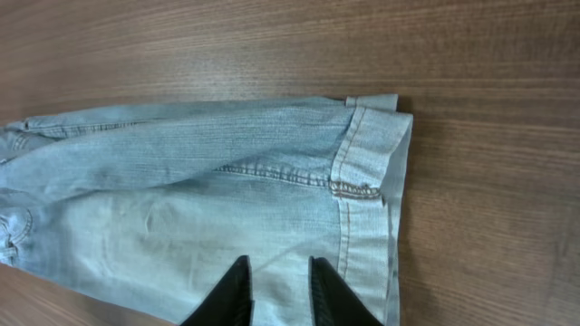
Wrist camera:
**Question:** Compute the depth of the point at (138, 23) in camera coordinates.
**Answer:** 296 millimetres

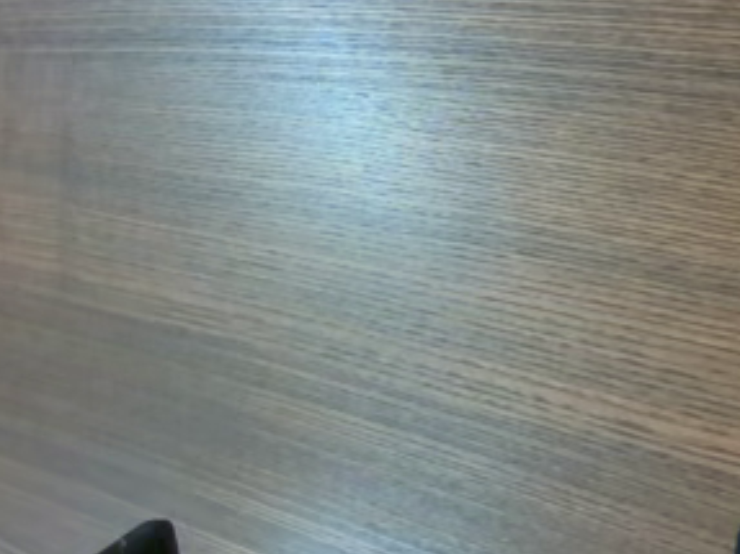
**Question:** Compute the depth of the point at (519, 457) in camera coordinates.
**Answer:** 270 millimetres

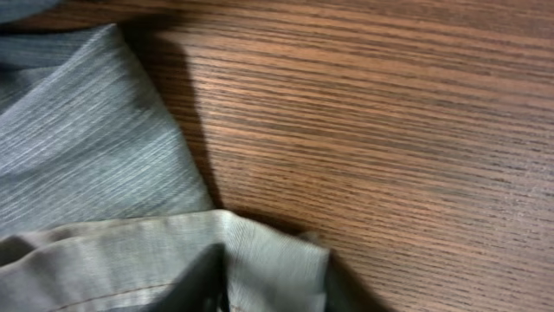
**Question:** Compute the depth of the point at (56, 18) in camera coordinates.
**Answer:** 100 millimetres

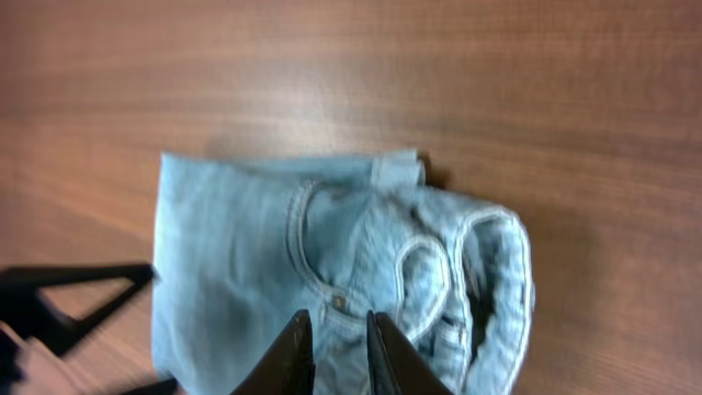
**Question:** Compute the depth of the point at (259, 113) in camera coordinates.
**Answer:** 319 millimetres

